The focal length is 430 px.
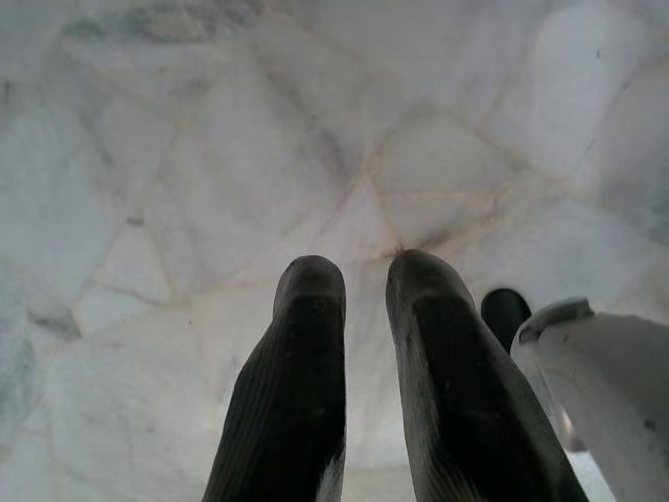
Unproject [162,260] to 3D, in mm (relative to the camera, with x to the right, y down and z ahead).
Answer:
(-307, 19, 753)

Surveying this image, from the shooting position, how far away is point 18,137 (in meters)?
0.853

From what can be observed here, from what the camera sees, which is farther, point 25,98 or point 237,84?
point 25,98

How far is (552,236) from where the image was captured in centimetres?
63.5

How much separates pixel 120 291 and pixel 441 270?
785 mm

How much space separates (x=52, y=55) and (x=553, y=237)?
0.994m

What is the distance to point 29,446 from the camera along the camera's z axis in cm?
80.6

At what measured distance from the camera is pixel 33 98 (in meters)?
0.855

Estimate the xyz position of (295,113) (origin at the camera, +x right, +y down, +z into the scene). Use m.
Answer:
(-0.069, -0.228, 0.710)

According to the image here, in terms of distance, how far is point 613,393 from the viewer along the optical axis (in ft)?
0.652

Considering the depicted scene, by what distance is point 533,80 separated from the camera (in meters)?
0.648

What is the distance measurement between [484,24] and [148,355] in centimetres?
78.8

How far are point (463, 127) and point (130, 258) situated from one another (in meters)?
0.615

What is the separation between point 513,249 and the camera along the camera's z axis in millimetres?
644

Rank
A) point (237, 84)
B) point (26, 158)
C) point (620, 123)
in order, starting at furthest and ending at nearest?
point (26, 158) > point (237, 84) > point (620, 123)

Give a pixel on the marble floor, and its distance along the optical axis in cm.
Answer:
[210,157], 73.7 cm

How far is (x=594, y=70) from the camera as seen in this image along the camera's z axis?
63.3 cm

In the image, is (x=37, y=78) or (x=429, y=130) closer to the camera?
(x=429, y=130)
